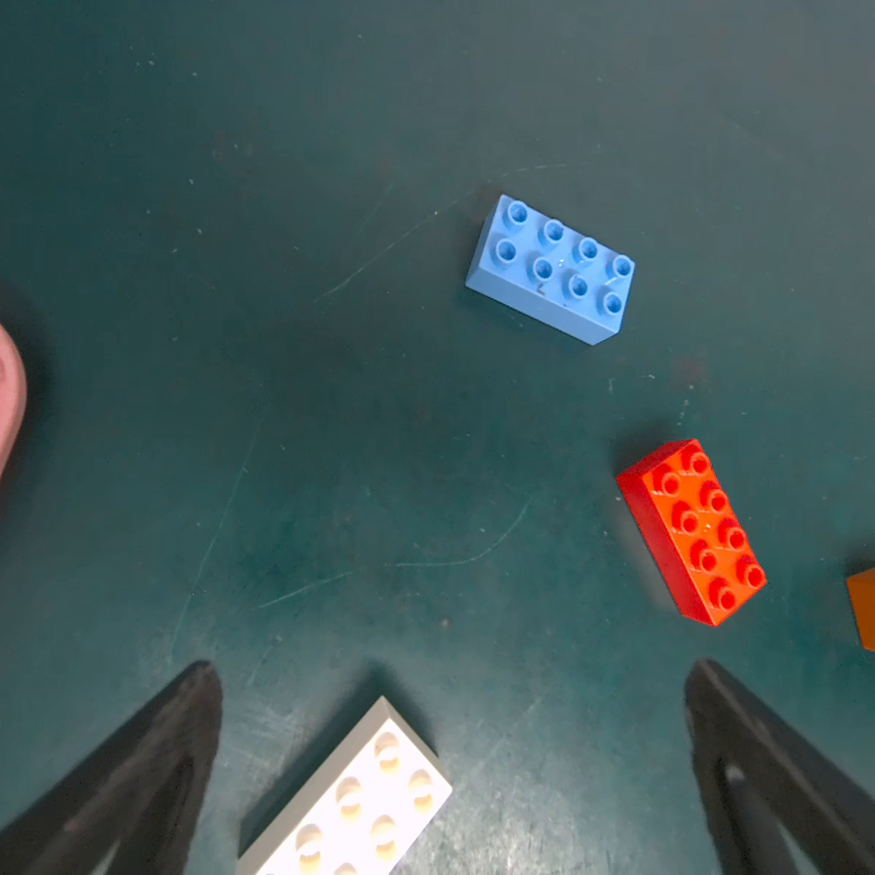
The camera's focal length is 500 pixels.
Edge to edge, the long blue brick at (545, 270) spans 4 cm.
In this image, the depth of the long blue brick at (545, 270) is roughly 20 cm.
